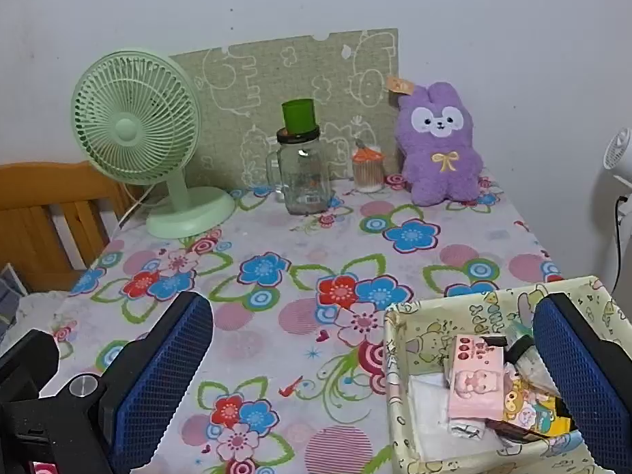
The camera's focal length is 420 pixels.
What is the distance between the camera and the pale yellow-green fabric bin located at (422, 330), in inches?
13.3 in
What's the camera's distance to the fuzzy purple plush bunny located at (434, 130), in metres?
0.694 m
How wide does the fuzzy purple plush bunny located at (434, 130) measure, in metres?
0.122 m
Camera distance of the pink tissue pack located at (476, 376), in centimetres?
28.4 cm
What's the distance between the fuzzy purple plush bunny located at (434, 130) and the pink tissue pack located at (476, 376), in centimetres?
47.1 cm
